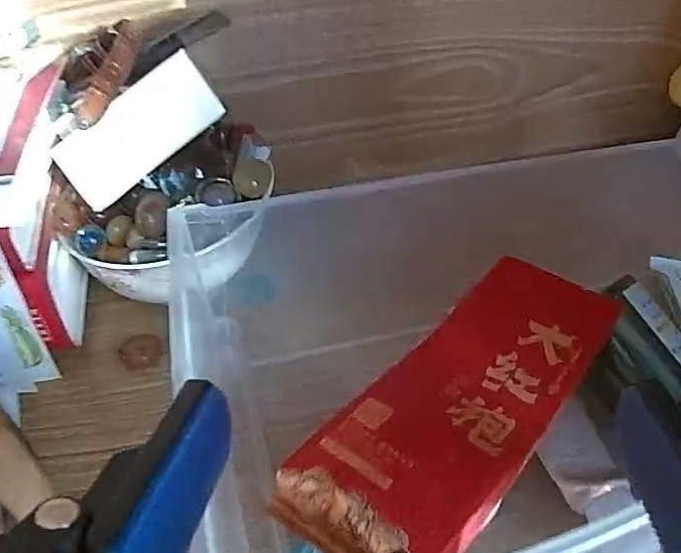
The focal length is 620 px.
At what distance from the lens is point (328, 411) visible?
0.254 meters

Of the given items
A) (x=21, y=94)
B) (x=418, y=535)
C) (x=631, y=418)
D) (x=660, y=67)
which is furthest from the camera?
(x=660, y=67)

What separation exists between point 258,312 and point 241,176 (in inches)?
2.45

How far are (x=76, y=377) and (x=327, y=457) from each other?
0.153 meters

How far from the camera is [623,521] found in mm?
132

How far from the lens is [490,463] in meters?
0.178

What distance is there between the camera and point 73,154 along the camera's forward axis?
0.240 meters

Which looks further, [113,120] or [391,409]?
[113,120]

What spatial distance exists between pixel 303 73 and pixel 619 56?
0.209m

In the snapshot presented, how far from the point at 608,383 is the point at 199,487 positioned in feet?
0.566

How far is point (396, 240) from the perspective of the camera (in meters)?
0.260

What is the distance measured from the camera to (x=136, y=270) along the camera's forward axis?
0.251 m

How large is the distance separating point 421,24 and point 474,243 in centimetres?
13.6

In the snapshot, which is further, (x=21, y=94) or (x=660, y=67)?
(x=660, y=67)

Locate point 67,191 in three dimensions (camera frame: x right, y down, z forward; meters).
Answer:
(-0.126, -0.036, 0.263)

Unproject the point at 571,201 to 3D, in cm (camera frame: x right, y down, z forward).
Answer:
(10.6, -3.4, 26.9)

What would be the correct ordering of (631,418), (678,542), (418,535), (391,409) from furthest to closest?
(391,409) → (418,535) → (631,418) → (678,542)

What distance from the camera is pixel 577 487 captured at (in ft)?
0.645

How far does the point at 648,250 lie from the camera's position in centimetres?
30.4

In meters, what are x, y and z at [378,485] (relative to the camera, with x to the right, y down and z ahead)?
(0.010, 0.060, 0.170)

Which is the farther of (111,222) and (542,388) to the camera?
(111,222)

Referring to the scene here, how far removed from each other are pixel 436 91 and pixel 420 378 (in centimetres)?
20.5

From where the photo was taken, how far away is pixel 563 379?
0.643 feet
